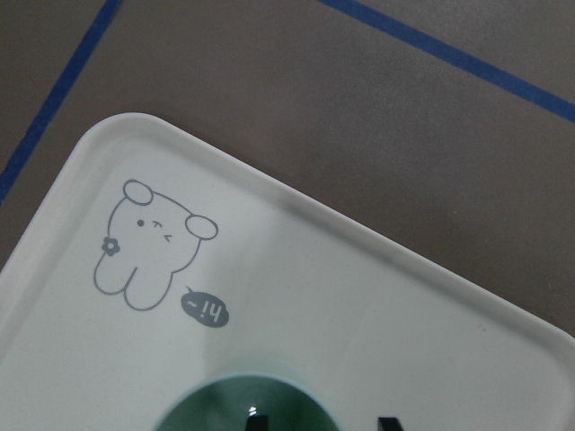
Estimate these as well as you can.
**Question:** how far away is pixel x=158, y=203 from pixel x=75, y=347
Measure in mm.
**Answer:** 90 mm

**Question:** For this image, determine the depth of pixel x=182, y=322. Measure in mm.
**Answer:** 226 mm

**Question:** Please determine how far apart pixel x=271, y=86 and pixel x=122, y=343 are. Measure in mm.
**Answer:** 167 mm

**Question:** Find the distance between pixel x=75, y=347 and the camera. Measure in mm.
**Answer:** 225 mm

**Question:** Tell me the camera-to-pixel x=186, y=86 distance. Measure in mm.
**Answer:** 244 mm

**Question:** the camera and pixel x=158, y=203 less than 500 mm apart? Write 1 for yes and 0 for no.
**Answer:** 1

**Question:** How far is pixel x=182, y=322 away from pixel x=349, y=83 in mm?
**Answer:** 166 mm

